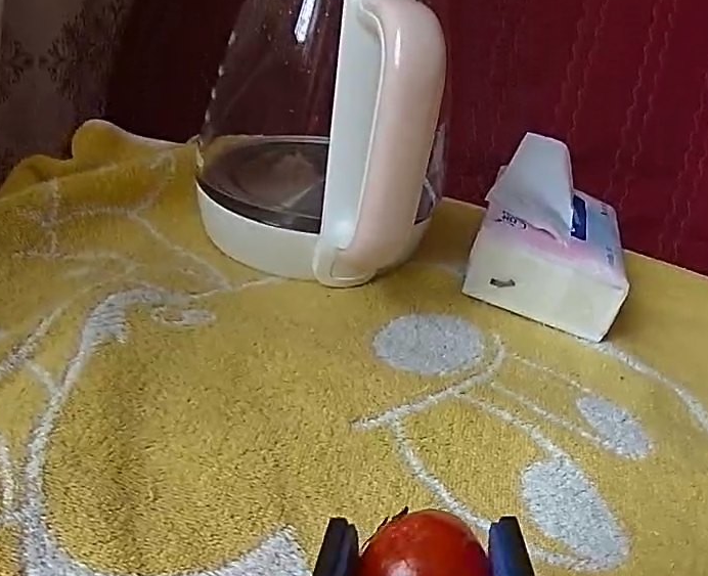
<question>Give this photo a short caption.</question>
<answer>Gripper with a red fruit near a kettle and tissues</answer>
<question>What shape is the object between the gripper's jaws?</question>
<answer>It looks round.</answer>
<question>What is the true 3D distance from the yellow towel located at (41,417) to the spot at (327,510), in inches?</question>
<answer>Approximately 4.5 in.</answer>
<question>Tell me the distance from the viewpoint to the tissue pack located at (547,259). Answer in inches.</question>
<answer>Approximately 13.6 in.</answer>
<question>Tell me how far into the scene the yellow towel located at (41,417) sits, measured from the camera. Answer in inches.</question>
<answer>Approximately 8.4 in.</answer>
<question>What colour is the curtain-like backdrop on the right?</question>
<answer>Dark red</answer>
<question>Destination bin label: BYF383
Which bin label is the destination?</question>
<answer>The destination bin label is BYF383.</answer>
